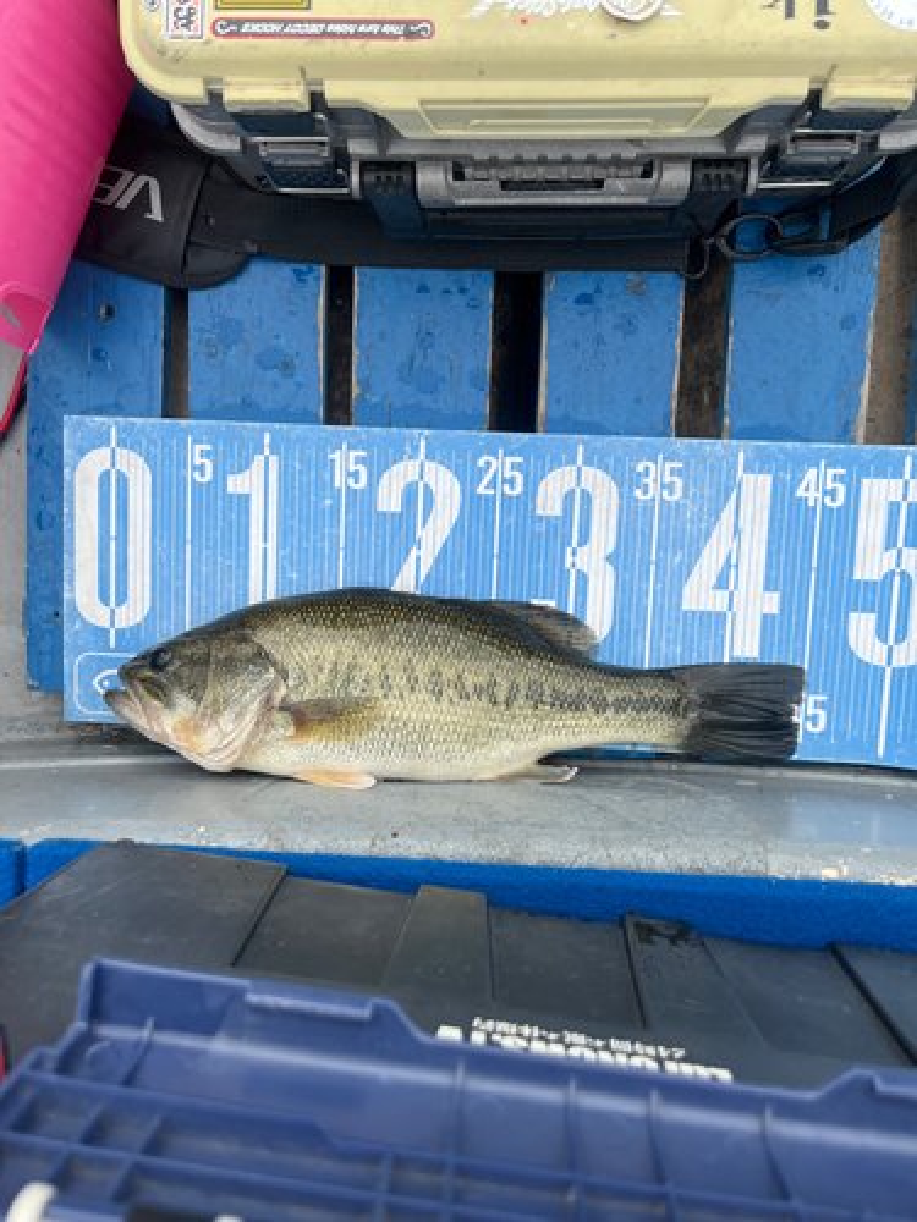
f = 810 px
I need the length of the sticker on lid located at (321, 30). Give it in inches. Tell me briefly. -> 4.6 in, roughly.
